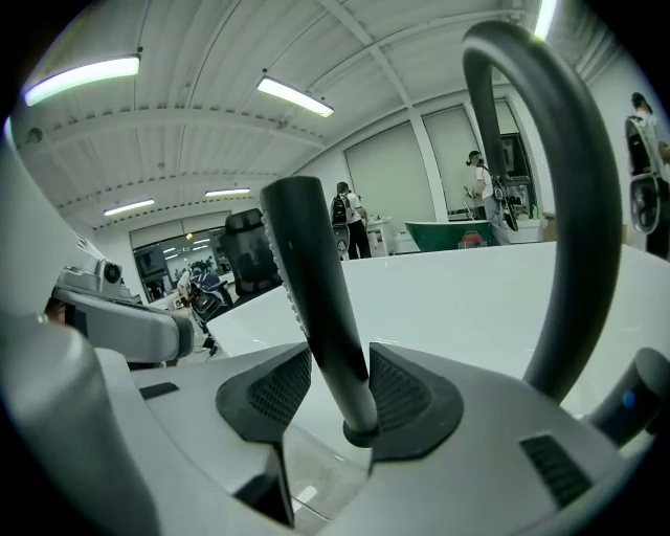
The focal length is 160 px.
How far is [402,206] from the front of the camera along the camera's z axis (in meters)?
2.967

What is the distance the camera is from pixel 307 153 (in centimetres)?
355.1

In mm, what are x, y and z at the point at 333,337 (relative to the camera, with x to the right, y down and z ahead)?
(0, 36, 75)

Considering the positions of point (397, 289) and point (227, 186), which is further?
point (227, 186)

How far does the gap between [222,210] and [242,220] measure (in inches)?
192.61

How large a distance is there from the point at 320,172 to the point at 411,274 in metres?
4.116

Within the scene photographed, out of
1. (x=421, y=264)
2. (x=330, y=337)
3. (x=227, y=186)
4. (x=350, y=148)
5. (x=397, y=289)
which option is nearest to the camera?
(x=330, y=337)

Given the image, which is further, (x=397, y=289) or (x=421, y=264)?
(x=421, y=264)

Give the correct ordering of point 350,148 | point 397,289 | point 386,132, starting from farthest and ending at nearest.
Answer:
1. point 350,148
2. point 386,132
3. point 397,289

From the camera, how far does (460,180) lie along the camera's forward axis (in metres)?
2.162

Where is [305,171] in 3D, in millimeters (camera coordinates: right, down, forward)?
(-800, -2707, 4058)

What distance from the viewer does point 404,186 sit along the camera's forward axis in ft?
9.185

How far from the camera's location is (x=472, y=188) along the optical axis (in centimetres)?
204.9

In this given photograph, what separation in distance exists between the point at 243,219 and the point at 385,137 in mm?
3199

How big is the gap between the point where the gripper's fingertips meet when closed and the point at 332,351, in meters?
0.032

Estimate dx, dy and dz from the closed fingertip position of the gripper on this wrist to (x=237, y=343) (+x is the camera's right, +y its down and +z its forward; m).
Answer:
(-0.235, 0.143, 0.232)

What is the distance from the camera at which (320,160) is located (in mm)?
3645

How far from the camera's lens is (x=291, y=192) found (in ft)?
0.220

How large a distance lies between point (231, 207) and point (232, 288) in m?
2.841

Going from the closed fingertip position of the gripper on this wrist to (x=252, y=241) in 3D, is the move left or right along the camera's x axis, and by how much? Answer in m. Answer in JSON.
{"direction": "left", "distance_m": 0.724}

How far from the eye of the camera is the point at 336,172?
3507mm

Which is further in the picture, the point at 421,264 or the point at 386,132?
the point at 386,132

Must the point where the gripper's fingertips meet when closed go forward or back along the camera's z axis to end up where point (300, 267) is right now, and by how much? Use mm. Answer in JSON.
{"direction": "back", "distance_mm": 35}

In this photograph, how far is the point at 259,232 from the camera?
4.466ft

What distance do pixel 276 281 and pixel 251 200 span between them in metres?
5.275

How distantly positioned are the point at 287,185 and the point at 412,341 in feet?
1.168

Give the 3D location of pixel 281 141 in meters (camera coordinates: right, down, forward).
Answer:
(-1.143, -2.727, 2.837)
